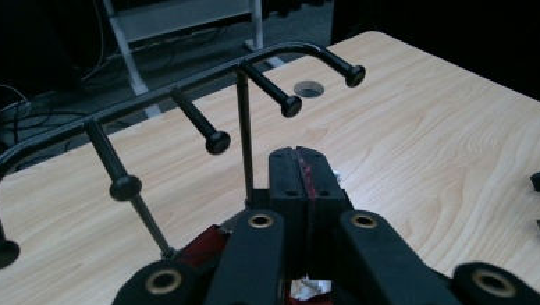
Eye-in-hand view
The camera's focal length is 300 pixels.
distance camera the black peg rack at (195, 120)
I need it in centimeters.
14.6

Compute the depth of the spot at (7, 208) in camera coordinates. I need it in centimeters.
33.7

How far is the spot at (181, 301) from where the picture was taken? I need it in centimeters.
5.0

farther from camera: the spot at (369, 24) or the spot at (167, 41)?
spot at (167, 41)

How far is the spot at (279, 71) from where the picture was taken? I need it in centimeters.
52.2

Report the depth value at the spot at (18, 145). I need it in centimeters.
13.2

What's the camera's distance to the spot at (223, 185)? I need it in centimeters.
35.5

